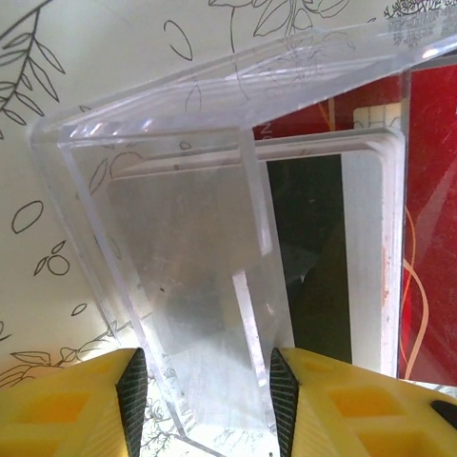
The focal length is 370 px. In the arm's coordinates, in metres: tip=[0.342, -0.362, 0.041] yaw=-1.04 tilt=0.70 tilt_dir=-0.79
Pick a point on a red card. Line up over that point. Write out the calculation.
Red card: at (454, 218)
Spot straight below the gripper: (201, 360)
Gap right in the picture ≈ 0.043 m
Gap up in the picture ≈ 0.037 m
Picture right, in the arm's axes = (cos(yaw), sin(yaw)) = (cos(-1.04), sin(-1.04)) = (0.506, -0.862)
Picture up, in the arm's axes = (-sin(yaw), cos(yaw)) = (0.862, 0.506)
Move = gap right × picture right + gap up × picture up = 0.043 × (0.506, -0.862) + 0.037 × (0.862, 0.506) = (0.054, -0.018) m
New position = tip + move = (0.342, -0.362) + (0.054, -0.018) = (0.396, -0.380) m
Length of the move = √(0.054² + (-0.018)²) = 0.057 m
Lined up to begin with (within 0.02 m)? 0.057 ≥ 0.02, so no
